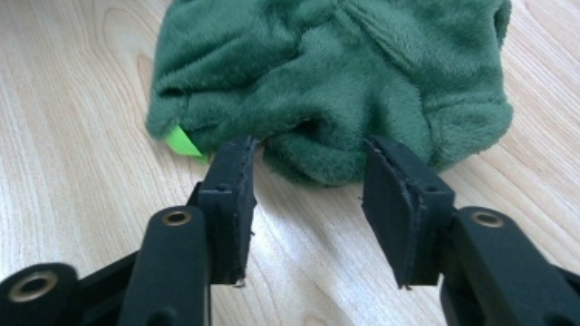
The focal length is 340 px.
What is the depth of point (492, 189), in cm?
15.8
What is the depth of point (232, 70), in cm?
13.4
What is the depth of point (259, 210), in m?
0.15
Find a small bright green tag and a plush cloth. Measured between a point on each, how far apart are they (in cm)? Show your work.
Small bright green tag: pixel (178, 139), depth: about 14.3 cm
Plush cloth: pixel (324, 51), depth: about 12.8 cm
Gap across the image: about 6.9 cm
Depth gap = 14.3 - 12.8 = 1.5 cm
Total distance = sqrt(gap across the image^2 + depth gap^2) = sqrt(6.9^2 + 1.5^2) = 7.1 cm
